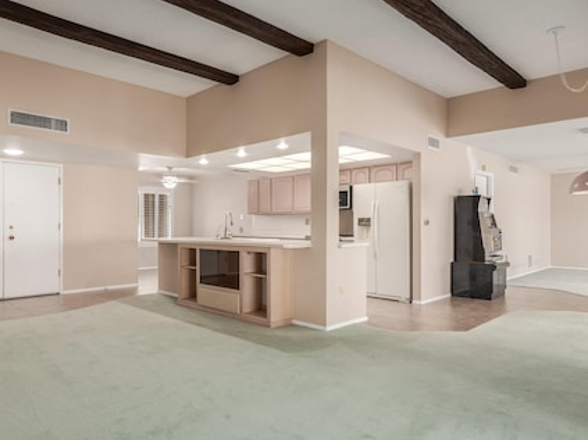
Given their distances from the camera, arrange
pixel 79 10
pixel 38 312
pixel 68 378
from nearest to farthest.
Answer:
pixel 68 378
pixel 79 10
pixel 38 312

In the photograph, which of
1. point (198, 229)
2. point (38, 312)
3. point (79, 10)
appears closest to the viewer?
point (79, 10)

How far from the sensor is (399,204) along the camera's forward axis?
6.31 meters

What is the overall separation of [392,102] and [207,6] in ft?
9.08

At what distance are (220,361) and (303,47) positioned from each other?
131 inches

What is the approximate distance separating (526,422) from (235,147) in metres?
4.44

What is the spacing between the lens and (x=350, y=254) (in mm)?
4842

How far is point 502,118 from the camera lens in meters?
6.08

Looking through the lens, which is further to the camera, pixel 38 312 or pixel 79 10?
pixel 38 312

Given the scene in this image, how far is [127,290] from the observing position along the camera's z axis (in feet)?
23.2

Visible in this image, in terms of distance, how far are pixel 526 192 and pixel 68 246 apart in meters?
9.51

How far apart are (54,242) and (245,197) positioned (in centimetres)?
415

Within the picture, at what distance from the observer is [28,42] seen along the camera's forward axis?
4427mm

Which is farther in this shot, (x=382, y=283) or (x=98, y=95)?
(x=382, y=283)

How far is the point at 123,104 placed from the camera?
5721 mm

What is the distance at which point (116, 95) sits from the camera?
5647 mm

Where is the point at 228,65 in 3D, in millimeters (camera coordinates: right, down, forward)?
(-841, -1957, 5294)

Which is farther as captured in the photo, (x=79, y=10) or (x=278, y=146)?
(x=278, y=146)

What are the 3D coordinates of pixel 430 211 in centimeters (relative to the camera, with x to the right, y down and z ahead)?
(197, -12, 630)

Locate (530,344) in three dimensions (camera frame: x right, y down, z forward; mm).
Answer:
(2182, 1165, 4050)

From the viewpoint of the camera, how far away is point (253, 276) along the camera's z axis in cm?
505

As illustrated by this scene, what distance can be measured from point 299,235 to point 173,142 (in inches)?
133

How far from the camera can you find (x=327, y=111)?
4520mm
